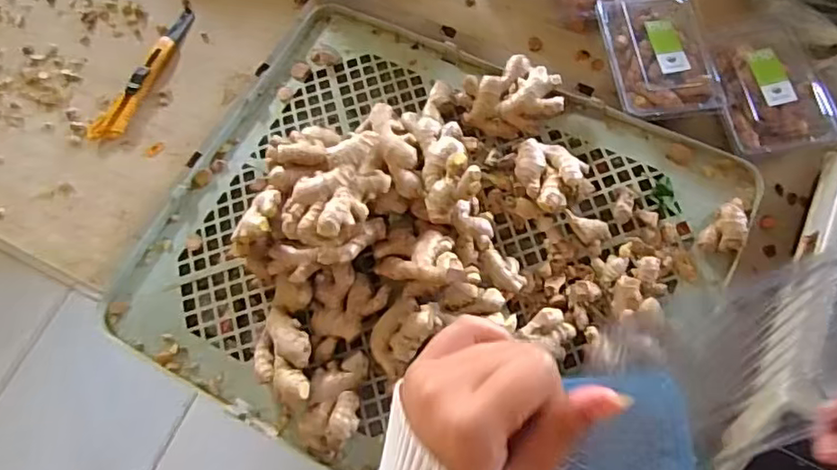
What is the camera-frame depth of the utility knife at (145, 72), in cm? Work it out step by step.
Opposite edges: (194, 14), (93, 141)
Physical size across the line of sight ≈ 18.5 cm
Size in pixels = sqrt((194 - 93)^2 + (141 - 14)^2) = 162 px
Focal length ≈ 580 px
Depth = focal length * physical size / size in pixels = 580 * 18.5 / 162 = 66.2 cm
